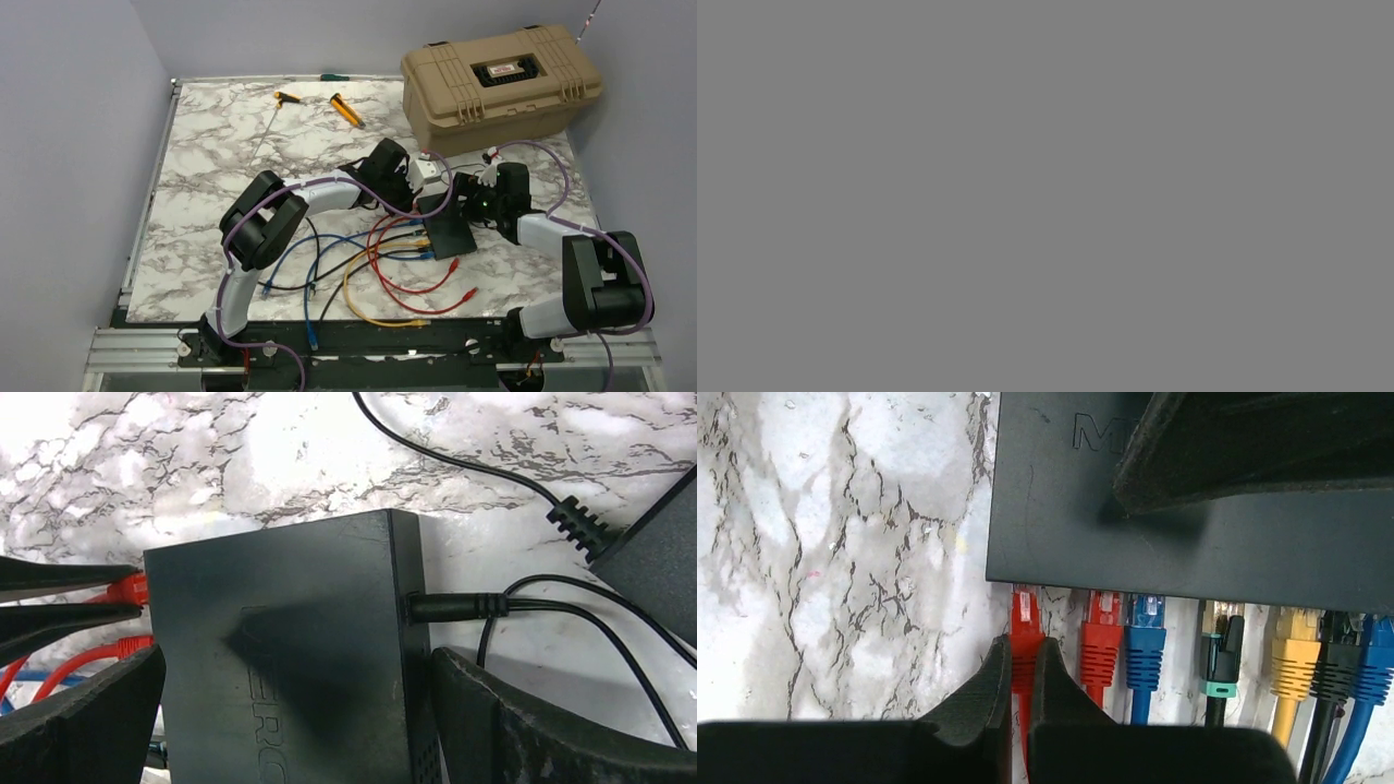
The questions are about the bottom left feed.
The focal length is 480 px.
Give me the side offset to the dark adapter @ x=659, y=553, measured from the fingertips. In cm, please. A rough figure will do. 8 cm right.
